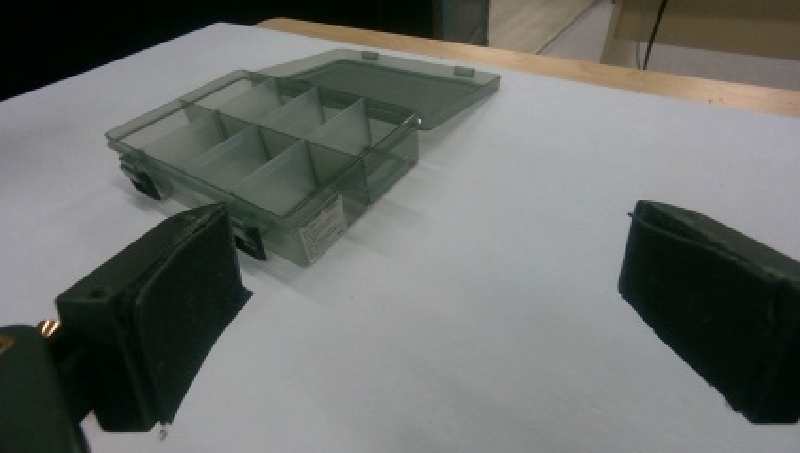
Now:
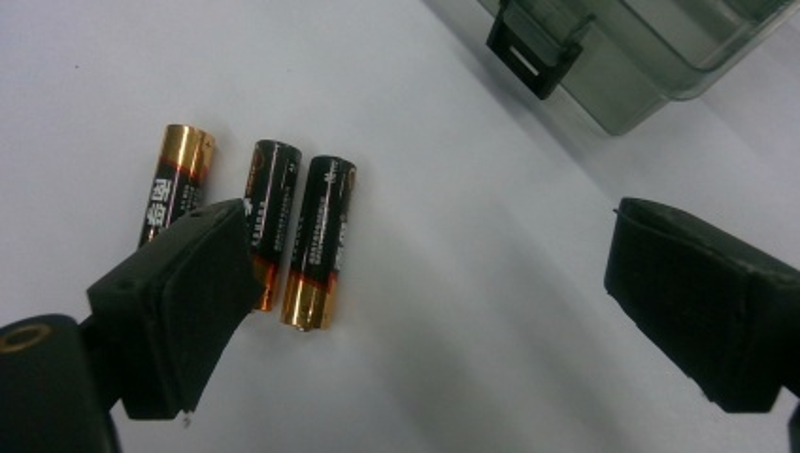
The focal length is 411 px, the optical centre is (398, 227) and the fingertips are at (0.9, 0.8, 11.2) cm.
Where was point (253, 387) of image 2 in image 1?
out of view
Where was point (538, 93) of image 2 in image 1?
[257, 257]
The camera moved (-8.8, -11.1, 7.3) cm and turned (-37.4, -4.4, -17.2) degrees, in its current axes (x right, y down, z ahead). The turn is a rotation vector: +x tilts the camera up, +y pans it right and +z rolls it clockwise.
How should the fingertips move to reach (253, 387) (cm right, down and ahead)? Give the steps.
Same point in image 1: out of view, so can't triangulate
Estimated depth ≈ 12.0 cm
Right of the camera = (x - centre x) × depth / focal length = (253 - 398) × 12.0 / 411 = -4.2 cm
Down from the camera = (y - centre y) × depth / focal length = (387 - 227) × 12.0 / 411 = 4.7 cm
From the fingertips = (right, down, depth) - fingertips = (-4.2, 4.7, 12.0) - (0.9, 0.8, 11.2) = (-5.1, 3.9, 0.8) cm
Between the fingers? no
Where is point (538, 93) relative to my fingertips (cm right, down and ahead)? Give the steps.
Same point in image 1: (257, 257)
Lens distortion: small
With the camera's turn undone = (257, 257) rotated by (37.4, 4.4, 17.2) degrees = (308, -87)
Disparity in x = 308 - 538 = -230 px
Pixels from centre = 308 - 398 = -90 px
Depth = (focal length × move right - pixels from centre × move ahead) / disparity = (411 × (-8.8) - (-90) × 7.3) / (-230) = (-3616.8 - (-657)) / (-230) = -2959.8 / (-230) = 12.9 cm
Right of the camera = (x - centre x) × depth / focal length = (538 - 398) × 12.9 / 411 = 4.4 cm
Down from the camera = (y - centre y) × depth / focal length = (93 - 227) × 12.9 / 411 = -4.2 cm
From the fingertips = (right, down, depth) - fingertips = (4.4, -4.2, 12.9) - (0.9, 0.8, 11.2) = (3.5, -5.0, 1.7) cm
Between the fingers? no
